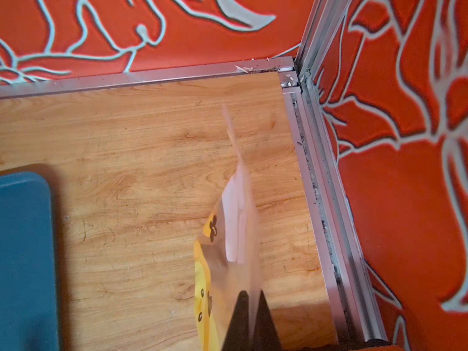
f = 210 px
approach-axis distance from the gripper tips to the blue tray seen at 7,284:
10.0 cm.
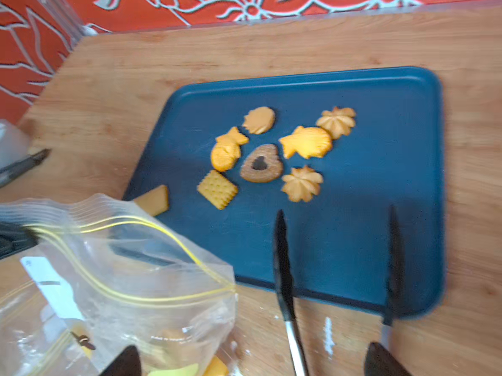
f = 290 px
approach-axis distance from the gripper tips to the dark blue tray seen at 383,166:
22.6 cm.
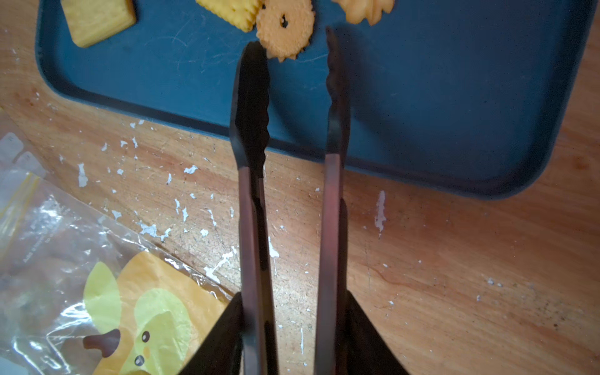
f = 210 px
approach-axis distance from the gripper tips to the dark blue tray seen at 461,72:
10.1 cm.
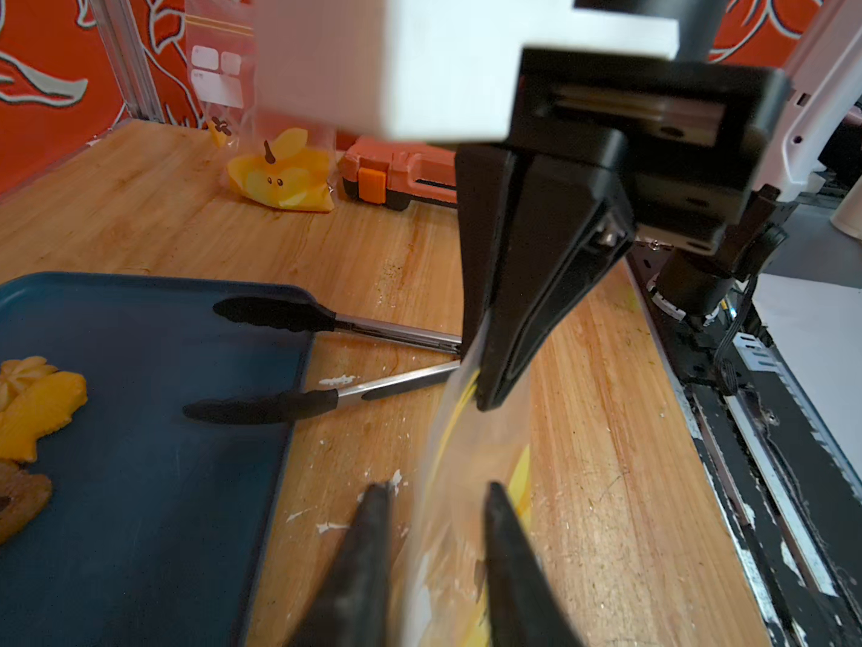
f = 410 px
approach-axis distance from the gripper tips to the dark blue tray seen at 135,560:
7.3 cm.
